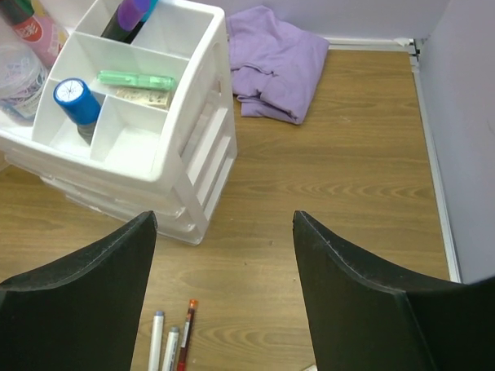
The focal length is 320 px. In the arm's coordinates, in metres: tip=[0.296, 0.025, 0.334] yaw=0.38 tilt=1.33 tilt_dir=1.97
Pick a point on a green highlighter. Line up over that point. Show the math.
Green highlighter: at (113, 77)
Going straight down, the gripper lands at: (244, 296)
Error right in the image ≈ -0.118 m
Error up in the image ≈ 0.177 m
Image right, in the arm's axes = (cos(yaw), sin(yaw)) = (cos(0.38), sin(0.38)) = (0.929, 0.371)
Image up, in the arm's axes = (-sin(yaw), cos(yaw)) = (-0.371, 0.929)
Move = error right * image right + error up * image up = -0.118 * (0.929, 0.371) + 0.177 * (-0.371, 0.929) = (-0.175, 0.121) m
Target = tip + move = (0.296, 0.025) + (-0.175, 0.121) = (0.121, 0.146) m
Length of the move = sqrt((-0.175)^2 + 0.121^2) = 0.213 m
Lined up to begin with (within 0.02 m)? 0.213 >= 0.02, so no
